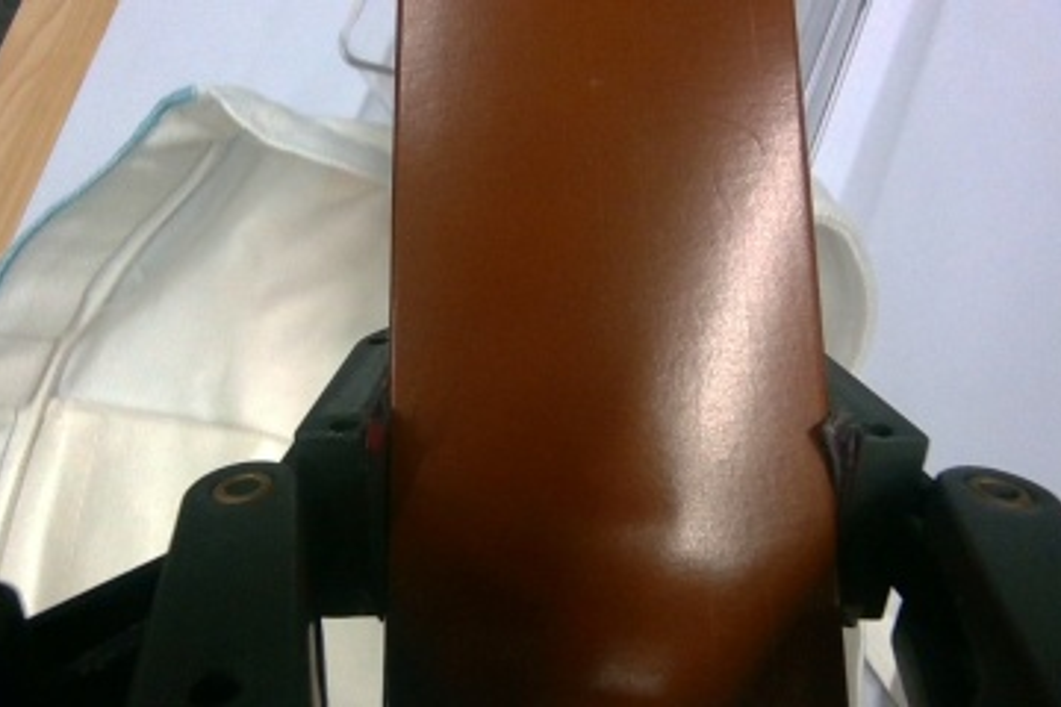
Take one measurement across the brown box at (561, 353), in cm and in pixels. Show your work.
Physical span ≈ 5.5 cm
Edges: (396, 353), (820, 353)
Apparent span = 820 − 396 = 424 px
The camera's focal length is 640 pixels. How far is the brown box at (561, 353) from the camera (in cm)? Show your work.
Depth = focal length × physical span ÷ apparent span = 640 × 5.5 ÷ 424 = 8.3 cm
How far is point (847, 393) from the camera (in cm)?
8.5
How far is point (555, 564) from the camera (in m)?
0.079
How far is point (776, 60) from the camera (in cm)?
8.8
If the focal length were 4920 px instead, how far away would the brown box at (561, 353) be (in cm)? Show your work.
Depth = focal length × physical span ÷ apparent span = 4920 × 5.5 ÷ 424 = 63.8 cm
